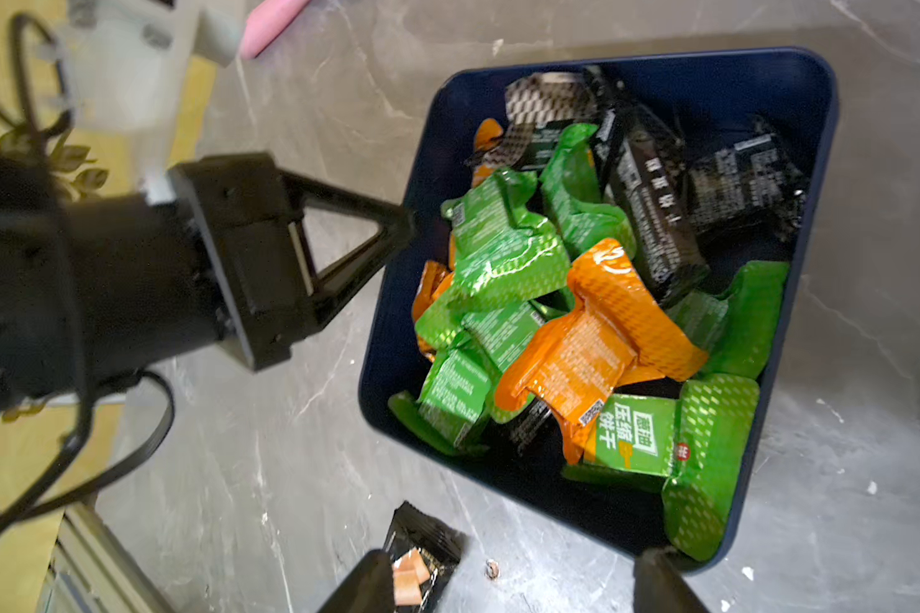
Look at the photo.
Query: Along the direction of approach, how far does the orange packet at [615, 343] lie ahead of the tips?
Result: about 9.6 centimeters
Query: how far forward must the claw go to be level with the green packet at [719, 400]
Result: about 7.4 centimeters
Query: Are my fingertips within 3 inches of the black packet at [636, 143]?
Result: no
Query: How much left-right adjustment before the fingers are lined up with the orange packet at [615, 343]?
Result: right 4.6 centimeters
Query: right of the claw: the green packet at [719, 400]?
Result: yes
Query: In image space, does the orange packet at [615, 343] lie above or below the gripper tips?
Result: above
